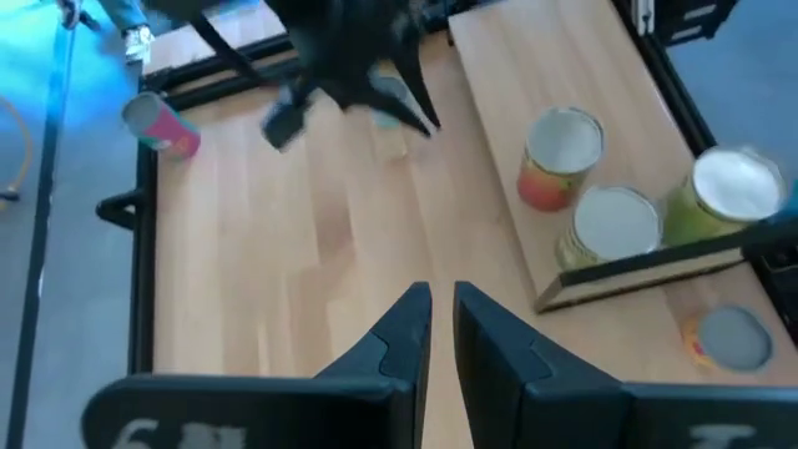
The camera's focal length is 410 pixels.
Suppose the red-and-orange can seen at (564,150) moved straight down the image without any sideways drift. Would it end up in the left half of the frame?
No
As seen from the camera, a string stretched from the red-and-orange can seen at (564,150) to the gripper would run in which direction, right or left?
Left
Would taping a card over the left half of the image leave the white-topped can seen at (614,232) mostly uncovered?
Yes
